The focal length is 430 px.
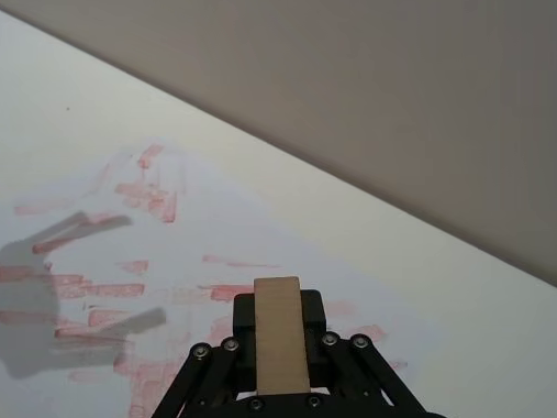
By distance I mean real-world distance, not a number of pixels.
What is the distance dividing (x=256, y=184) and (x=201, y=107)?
13.5 centimetres

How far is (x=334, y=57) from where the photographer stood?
1.145 ft

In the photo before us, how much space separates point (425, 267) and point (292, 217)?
10.9 centimetres

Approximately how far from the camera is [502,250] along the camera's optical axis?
1.162 ft

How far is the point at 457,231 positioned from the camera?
367 mm

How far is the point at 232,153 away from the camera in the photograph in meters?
0.398

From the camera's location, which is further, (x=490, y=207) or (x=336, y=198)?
(x=336, y=198)

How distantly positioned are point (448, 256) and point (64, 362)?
11.01 inches

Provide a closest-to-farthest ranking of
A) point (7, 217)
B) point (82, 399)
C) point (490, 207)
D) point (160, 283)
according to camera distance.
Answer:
point (82, 399) → point (160, 283) → point (7, 217) → point (490, 207)

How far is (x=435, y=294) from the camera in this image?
1.035ft

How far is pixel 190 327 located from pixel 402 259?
168 mm

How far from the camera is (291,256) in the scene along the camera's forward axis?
1.050 ft

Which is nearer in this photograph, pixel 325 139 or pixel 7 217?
pixel 7 217

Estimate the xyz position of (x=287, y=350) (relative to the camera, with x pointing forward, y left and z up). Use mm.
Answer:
(144, -3, -47)

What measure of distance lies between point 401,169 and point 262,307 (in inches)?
9.78

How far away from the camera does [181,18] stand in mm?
411

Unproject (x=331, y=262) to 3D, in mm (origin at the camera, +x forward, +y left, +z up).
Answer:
(322, -39, -39)

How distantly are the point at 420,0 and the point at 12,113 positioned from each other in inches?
14.48

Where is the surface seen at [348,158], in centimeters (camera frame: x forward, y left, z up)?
(39.0, -6.3, 4.5)

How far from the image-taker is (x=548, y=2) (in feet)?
0.843

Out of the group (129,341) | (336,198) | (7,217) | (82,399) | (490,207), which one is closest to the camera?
(82,399)

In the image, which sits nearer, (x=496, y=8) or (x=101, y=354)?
(x=101, y=354)

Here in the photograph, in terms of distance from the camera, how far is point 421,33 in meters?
0.304
